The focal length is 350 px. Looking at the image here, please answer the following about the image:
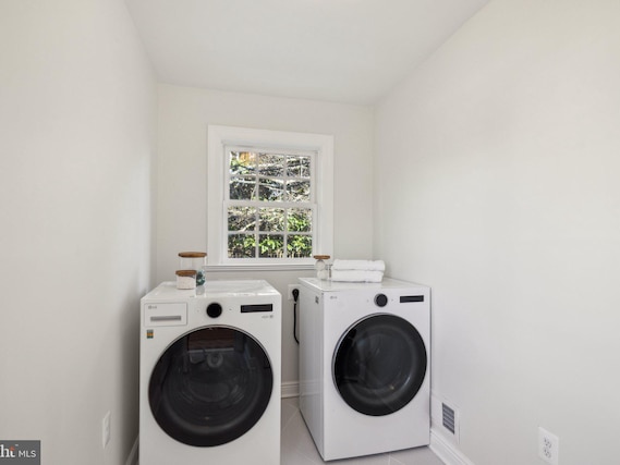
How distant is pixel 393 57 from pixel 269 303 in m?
1.74

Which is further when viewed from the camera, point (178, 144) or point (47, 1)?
point (178, 144)

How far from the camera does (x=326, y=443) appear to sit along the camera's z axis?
1971 millimetres

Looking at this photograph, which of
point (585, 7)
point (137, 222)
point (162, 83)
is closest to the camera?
point (585, 7)

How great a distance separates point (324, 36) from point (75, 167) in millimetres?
1504

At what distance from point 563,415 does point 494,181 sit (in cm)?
102

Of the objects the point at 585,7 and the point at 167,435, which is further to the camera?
the point at 167,435

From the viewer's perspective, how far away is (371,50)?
2.15 metres

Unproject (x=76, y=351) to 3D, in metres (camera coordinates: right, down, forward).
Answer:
(-0.83, 0.42, 1.24)

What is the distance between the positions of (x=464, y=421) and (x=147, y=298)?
1775 mm

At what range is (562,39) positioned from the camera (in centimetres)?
134

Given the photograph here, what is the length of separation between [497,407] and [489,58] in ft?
5.59

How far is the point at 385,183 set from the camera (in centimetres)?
280

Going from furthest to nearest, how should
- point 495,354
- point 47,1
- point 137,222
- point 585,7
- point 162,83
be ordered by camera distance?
point 162,83 > point 137,222 > point 495,354 > point 585,7 > point 47,1

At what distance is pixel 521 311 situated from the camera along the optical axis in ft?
4.98

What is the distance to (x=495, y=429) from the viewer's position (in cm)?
164

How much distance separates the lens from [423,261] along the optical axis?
7.37 ft

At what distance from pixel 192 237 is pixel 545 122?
2305mm

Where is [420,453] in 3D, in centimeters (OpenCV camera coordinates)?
(66, 132, 206)

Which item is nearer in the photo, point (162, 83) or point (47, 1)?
point (47, 1)

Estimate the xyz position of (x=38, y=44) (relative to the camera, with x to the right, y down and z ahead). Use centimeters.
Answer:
(-75, -52, 97)

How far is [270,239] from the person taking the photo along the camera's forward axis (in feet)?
9.72

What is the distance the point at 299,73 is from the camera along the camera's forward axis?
2435 millimetres
